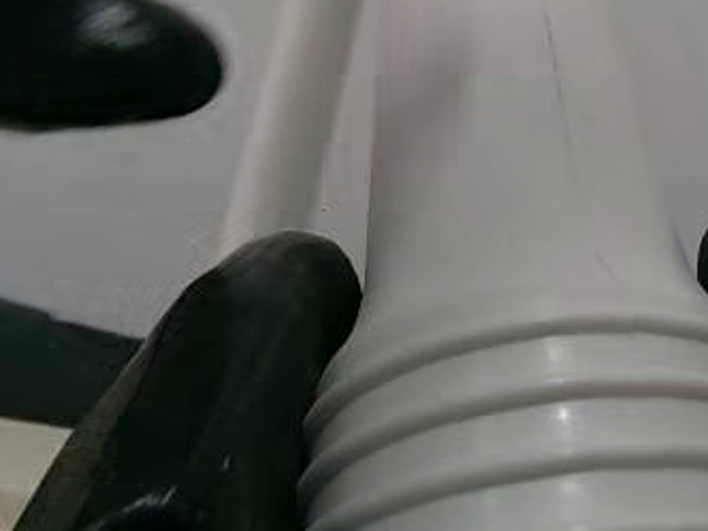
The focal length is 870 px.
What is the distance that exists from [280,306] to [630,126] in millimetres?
39

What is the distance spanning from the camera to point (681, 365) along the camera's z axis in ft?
0.22

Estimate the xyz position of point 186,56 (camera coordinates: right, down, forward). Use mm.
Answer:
(-19, -24, 98)

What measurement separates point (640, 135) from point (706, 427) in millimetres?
33

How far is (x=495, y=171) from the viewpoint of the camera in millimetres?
81

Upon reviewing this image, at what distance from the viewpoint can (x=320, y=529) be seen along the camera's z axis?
0.07 meters

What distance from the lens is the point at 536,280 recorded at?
72 mm

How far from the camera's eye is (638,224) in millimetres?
77

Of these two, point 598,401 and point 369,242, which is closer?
point 598,401

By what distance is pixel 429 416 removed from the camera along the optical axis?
0.07m

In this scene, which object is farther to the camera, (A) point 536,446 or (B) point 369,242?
(B) point 369,242

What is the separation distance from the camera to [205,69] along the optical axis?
0.10 m

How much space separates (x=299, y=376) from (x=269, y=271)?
0.01 metres

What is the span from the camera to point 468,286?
7.4cm

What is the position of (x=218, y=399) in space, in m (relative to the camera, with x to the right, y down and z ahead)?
(-0.010, 0.009, 0.065)

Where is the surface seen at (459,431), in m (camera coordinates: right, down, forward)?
(0.008, 0.012, 0.066)

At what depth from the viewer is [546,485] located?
0.203 ft

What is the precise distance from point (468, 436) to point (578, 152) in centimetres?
3.1
